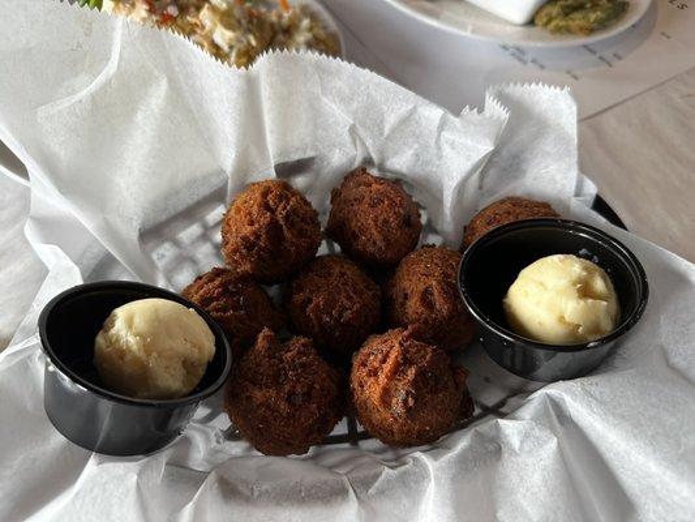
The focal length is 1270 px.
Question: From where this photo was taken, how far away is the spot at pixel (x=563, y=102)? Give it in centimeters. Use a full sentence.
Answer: Looking through the camera, the spot at pixel (x=563, y=102) is about 53.0 centimeters away.

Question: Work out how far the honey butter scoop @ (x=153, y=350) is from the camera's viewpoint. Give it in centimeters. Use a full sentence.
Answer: Judging by eye, the honey butter scoop @ (x=153, y=350) is 44.5 centimeters from the camera.

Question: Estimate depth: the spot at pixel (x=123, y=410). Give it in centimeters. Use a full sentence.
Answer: Along the camera's viewing axis, the spot at pixel (x=123, y=410) is 43.2 centimeters out.

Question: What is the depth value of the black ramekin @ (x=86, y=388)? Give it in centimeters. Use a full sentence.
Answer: The distance between the lens and the black ramekin @ (x=86, y=388) is 42.9 centimeters.

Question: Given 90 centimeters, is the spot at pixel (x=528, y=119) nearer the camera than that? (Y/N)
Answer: Y

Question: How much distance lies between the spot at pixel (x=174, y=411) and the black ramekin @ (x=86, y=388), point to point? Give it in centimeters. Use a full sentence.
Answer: From the spot at pixel (x=174, y=411) to the black ramekin @ (x=86, y=388) it is 3.1 centimeters.

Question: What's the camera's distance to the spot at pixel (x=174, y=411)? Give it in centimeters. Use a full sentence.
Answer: The distance between the camera and the spot at pixel (x=174, y=411) comes out to 44.0 centimeters.

